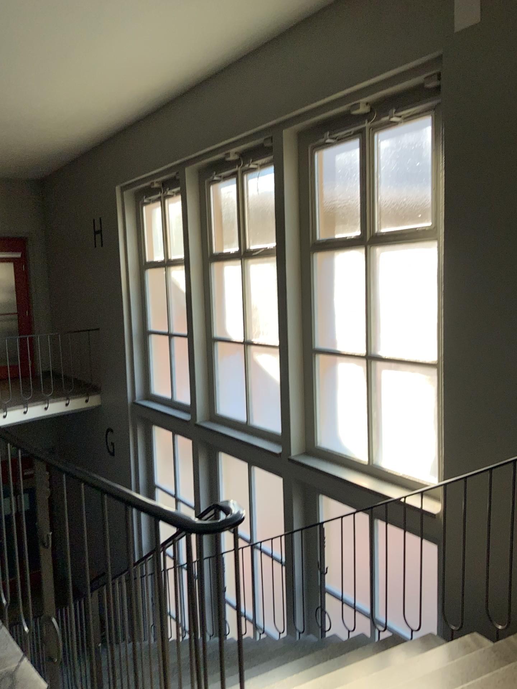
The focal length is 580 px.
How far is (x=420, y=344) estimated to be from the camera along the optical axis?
396 centimetres

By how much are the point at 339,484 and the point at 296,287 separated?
5.33ft

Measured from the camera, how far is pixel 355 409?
4441 mm

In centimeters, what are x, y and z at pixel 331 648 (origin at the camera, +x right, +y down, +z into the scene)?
(44, 189, 355)

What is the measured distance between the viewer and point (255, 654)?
382 cm

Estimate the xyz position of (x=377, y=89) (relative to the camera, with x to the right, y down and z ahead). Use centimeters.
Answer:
(76, -164, 372)

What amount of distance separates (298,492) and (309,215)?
235 cm

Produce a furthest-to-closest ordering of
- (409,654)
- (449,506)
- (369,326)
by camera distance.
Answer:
(369,326) → (449,506) → (409,654)

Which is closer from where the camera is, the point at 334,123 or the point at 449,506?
the point at 449,506

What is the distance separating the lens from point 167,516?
1.57 meters

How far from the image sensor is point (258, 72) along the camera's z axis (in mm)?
4703

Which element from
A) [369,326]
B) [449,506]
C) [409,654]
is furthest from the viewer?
[369,326]

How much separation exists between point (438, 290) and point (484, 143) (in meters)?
0.84

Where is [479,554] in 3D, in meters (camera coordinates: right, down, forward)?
(1.26, 1.22, 3.31)

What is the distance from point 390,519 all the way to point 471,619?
30.8 inches

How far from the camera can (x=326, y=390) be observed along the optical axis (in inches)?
187

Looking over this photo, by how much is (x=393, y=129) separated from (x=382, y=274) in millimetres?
990

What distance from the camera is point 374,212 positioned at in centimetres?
413

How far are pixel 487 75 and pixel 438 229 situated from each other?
83cm

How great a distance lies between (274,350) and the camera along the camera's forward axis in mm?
4996

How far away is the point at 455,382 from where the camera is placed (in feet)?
11.1

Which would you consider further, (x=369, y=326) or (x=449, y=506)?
(x=369, y=326)
